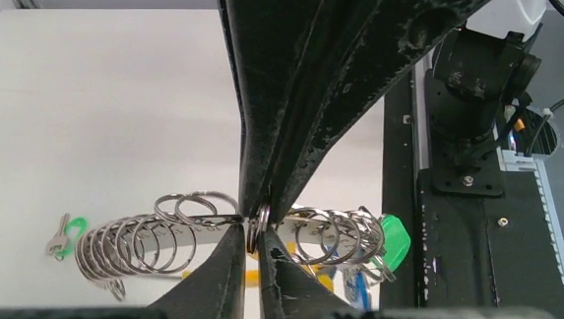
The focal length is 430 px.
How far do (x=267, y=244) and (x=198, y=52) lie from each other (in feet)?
1.888

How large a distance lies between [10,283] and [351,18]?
1.565 ft

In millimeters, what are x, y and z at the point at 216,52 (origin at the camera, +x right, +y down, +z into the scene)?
(-101, -161, 648)

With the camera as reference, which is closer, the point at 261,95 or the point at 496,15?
the point at 261,95

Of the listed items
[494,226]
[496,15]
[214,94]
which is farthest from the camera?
[214,94]

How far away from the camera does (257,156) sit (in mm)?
109

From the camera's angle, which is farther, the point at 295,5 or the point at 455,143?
the point at 455,143

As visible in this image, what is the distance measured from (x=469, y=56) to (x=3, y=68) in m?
0.672

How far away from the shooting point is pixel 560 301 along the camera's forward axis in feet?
1.231

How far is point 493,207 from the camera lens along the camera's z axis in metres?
0.440

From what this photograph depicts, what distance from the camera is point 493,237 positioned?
41.8cm

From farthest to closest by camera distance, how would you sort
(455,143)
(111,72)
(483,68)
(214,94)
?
(111,72) > (214,94) > (455,143) > (483,68)

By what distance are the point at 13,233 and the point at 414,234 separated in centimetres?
44.1

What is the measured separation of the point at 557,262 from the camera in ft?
1.307

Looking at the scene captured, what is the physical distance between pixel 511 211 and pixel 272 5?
43.4cm

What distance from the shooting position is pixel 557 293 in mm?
380

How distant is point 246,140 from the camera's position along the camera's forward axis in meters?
0.107

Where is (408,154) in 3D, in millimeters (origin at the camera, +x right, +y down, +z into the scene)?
(147, -6, 506)

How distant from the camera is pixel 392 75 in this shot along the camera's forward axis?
3.47 inches

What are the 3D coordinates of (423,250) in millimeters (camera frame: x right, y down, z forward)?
(137, 89, 417)

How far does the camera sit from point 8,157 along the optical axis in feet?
1.754

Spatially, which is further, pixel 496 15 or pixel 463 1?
pixel 496 15

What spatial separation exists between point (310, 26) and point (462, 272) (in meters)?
0.382
